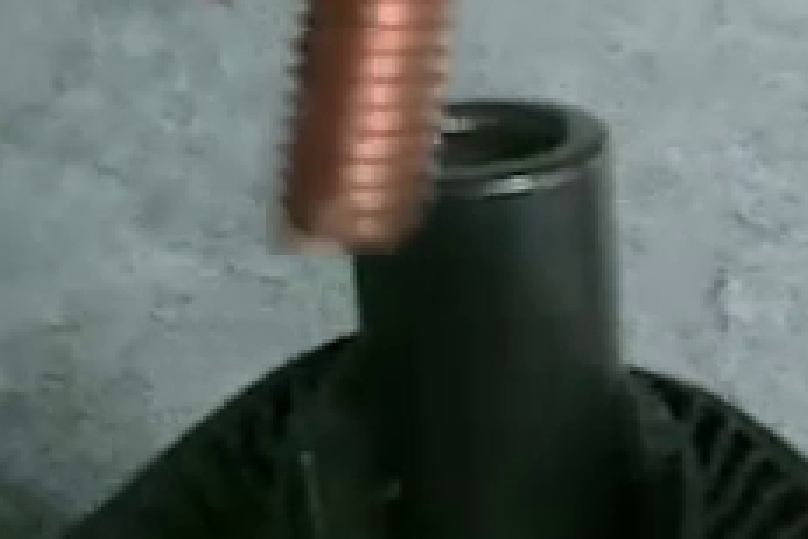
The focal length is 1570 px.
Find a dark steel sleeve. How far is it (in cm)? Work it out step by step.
Position in the image: (501, 418)
Endpoints: (366, 386), (620, 360)
Size in pixels = √((620 - 366)² + (386 - 360)²) = 255 px
Physical size ≈ 1.8 cm
Distance from the camera = focal length · physical size / size in pixels = 1570 · 1.8 / 255 = 11.1 cm
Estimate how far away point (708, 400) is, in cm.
12.1
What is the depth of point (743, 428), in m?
0.12
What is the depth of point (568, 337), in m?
0.11
